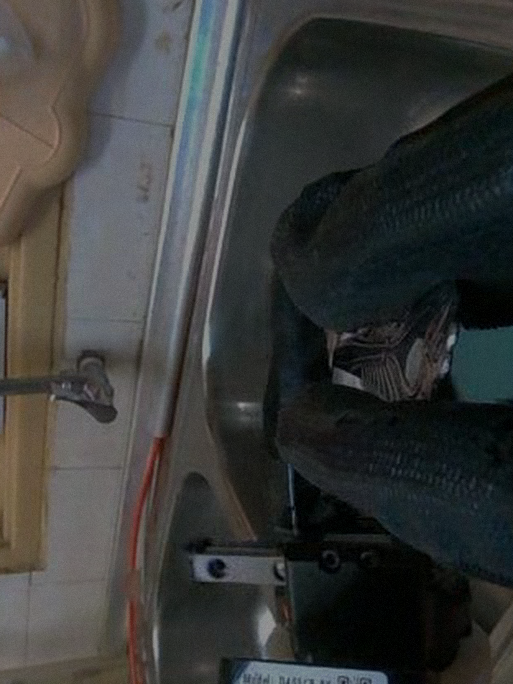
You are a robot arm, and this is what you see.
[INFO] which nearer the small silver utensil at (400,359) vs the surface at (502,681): the small silver utensil at (400,359)
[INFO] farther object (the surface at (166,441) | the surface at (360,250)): the surface at (166,441)
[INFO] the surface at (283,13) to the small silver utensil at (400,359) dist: 40.7 centimetres
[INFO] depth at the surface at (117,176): 58.6 centimetres
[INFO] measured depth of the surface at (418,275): 7.4 centimetres
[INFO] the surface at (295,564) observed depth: 16.8 centimetres
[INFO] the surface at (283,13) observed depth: 44.8 centimetres
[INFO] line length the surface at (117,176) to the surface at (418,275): 54.7 centimetres
